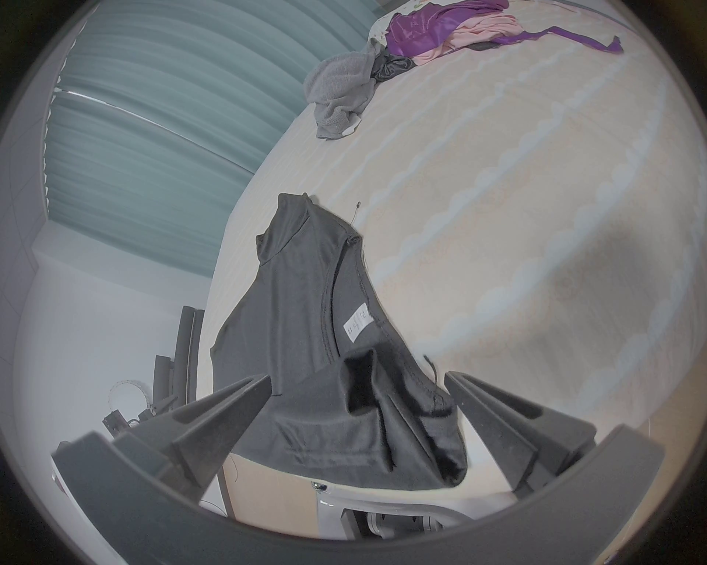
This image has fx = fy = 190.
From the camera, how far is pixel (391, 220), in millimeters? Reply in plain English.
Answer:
In camera coordinates, pixel (391, 220) has a depth of 179 mm.
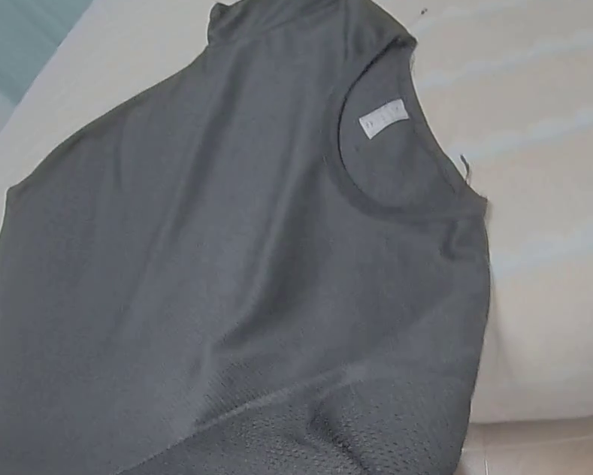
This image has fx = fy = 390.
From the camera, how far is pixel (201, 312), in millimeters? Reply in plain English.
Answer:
In camera coordinates, pixel (201, 312) has a depth of 256 mm.
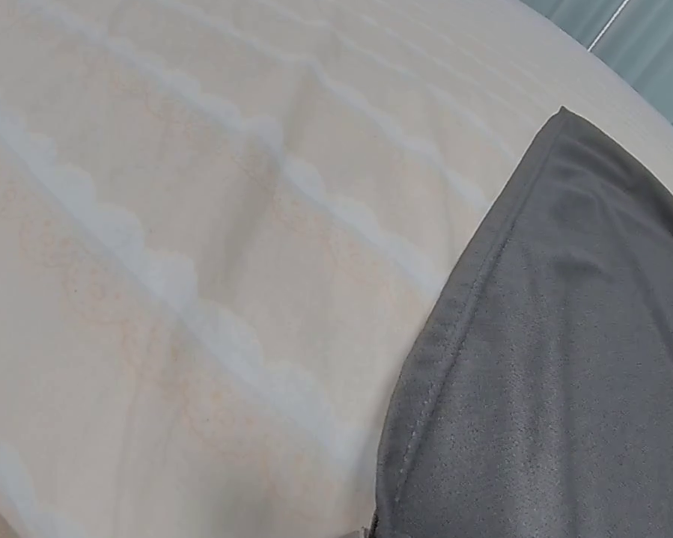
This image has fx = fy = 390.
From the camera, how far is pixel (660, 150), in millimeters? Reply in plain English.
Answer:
In camera coordinates, pixel (660, 150) has a depth of 528 mm.
